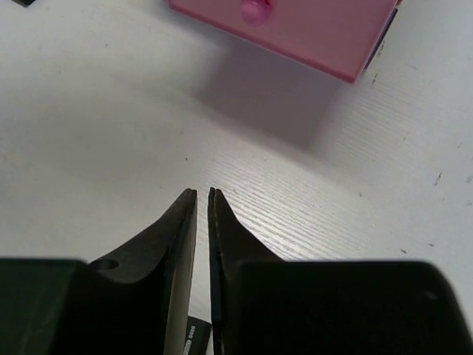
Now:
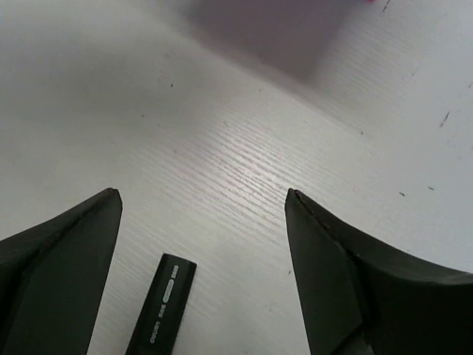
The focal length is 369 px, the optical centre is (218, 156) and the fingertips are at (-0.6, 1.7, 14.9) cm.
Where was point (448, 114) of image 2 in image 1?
[440, 173]
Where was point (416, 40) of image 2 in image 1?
[404, 108]
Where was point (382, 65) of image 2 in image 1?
[375, 131]
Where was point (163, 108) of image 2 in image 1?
[179, 179]
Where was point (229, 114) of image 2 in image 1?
[238, 182]
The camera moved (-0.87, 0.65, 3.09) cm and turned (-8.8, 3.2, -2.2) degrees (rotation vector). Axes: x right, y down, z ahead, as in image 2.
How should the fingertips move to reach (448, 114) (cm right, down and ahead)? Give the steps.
Same point in image 1: (440, 173)
Lens distortion: small
Corrected for the turn = (440, 173) rotated by (8.8, -3.2, 2.2) degrees = (414, 124)
Disparity in x = 414 - 448 = -34 px
Pixels from centre = 414 - 218 = 196 px
Depth = (focal length · move right - pixels from centre · move ahead) / disparity = (369 · (-0.87) - 196 · 3.09) / (-34) = (-321.03 - 605.64) / (-34) = -926.67 / (-34) = 27.3 cm
Right of the camera ≈ 17.3 cm
Down from the camera ≈ -3.2 cm
From the fingertips = (right, down, depth) - fingertips = (17.3, -3.2, 27.3) - (-0.6, 1.7, 14.9) = (17.9, -4.9, 12.4) cm
Would closing now pinch that exact spot? no
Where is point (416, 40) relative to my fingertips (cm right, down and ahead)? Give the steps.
Same point in image 1: (404, 108)
Lens distortion: small
Corrected for the turn = (404, 108) rotated by (8.8, -3.2, 2.2) degrees = (387, 58)
Disparity in x = 387 - 416 = -29 px
Pixels from centre = 387 - 218 = 169 px
Depth = (focal length · move right - pixels from centre · move ahead) / disparity = (369 · (-0.87) - 169 · 3.09) / (-29) = (-321.03 - 522.21) / (-29) = -843.24 / (-29) = 29.1 cm
Right of the camera ≈ 15.8 cm
Down from the camera ≈ -9.3 cm
From the fingertips = (right, down, depth) - fingertips = (15.8, -9.3, 29.1) - (-0.6, 1.7, 14.9) = (16.4, -11.0, 14.2) cm
Would closing now pinch that exact spot? no
